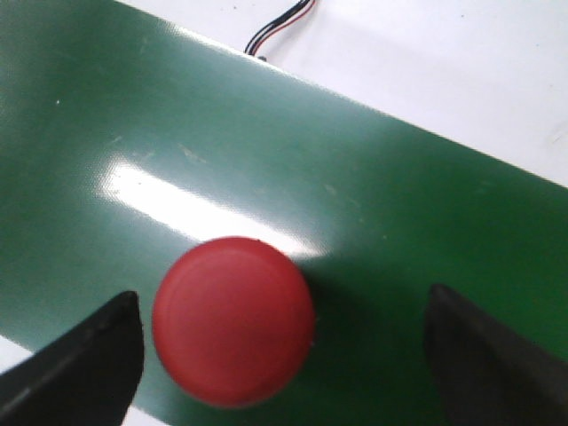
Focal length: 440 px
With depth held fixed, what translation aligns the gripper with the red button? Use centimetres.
left 1.4, up 0.7
